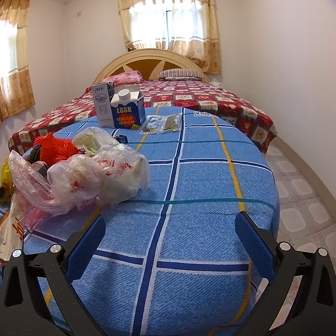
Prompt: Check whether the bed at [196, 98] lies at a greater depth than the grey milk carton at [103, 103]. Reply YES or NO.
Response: YES

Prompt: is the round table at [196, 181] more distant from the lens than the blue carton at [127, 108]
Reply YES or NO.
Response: NO

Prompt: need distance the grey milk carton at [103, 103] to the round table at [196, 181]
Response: 33.5 centimeters

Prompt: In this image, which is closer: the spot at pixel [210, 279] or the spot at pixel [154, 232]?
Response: The spot at pixel [210, 279]

